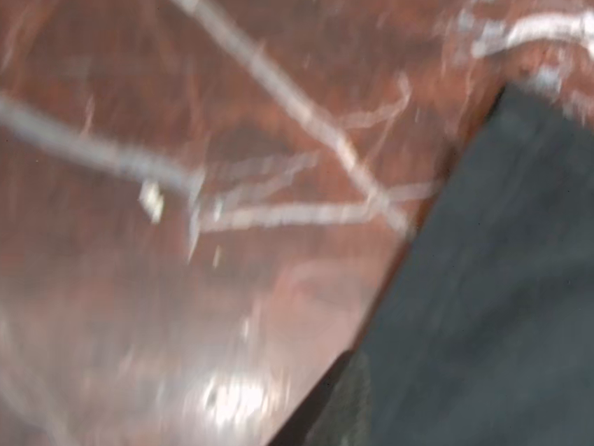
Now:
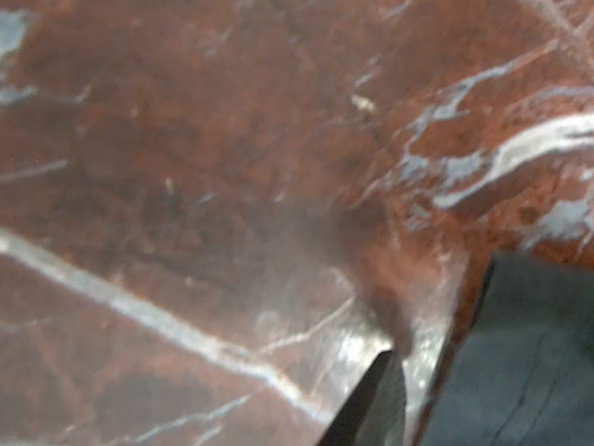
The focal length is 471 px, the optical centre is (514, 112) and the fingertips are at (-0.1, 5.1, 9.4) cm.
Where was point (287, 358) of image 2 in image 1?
[355, 135]
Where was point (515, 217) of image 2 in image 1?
[516, 74]
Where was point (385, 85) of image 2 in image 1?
out of view
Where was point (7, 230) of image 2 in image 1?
out of view
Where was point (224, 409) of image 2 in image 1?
[300, 157]
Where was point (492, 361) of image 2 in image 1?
[492, 154]
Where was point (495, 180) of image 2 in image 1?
[509, 47]
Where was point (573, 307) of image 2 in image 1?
[544, 128]
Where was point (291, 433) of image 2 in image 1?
[340, 191]
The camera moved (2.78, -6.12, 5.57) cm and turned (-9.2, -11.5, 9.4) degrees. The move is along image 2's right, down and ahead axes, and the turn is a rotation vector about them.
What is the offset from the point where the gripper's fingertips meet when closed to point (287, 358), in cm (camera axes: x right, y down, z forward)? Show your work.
Match in image 1: (355, 135)
Lens distortion: small
Corrected for the turn = (355, 135) rotated by (9.2, 11.5, -9.4) degrees = (454, 77)
Disparity in y = 77 - 358 = -281 px
Pixels from centre = 77 - 112 = -35 px
Depth = (focal length * move down - pixels from centre * move ahead) / disparity = (471 * (-6.12) - (-35) * 5.57) / (-281) = (-2882.52 - (-194.95)) / (-281) = -2687.57 / (-281) = 9.6 cm
Right of the camera: about -4.6 cm
Down from the camera: about 4.7 cm
Offset = (right, down, depth) - fingertips = (-4.6, 4.7, 9.6) - (-0.1, 5.1, 9.4) = (-4.5, -0.4, 0.2) cm
Would the fingertips close on that exact spot? maybe
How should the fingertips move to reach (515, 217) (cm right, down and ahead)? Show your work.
Match in image 1: (516, 74)
Lens distortion: small
Corrected for the turn = (516, 74) rotated by (9.2, 11.5, -9.4) degrees = (600, -13)
Disparity in y = -13 - 217 = -230 px
Pixels from centre = -13 - 112 = -125 px
Depth = (focal length * move down - pixels from centre * move ahead) / disparity = (471 * (-6.12) - (-125) * 5.57) / (-230) = (-2882.52 - (-696.25)) / (-230) = -2186.27 / (-230) = 9.5 cm
Right of the camera = (x - centre x) * depth / focal length = (515 - 514) * 9.5 / 471 = 0.0 cm
Down from the camera = (y - centre y) * depth / focal length = (217 - 112) * 9.5 / 471 = 2.1 cm
Offset = (right, down, depth) - fingertips = (0.0, 2.1, 9.5) - (-0.1, 5.1, 9.4) = (0.1, -3.0, 0.1) cm
Would the fingertips close on that exact spot? no
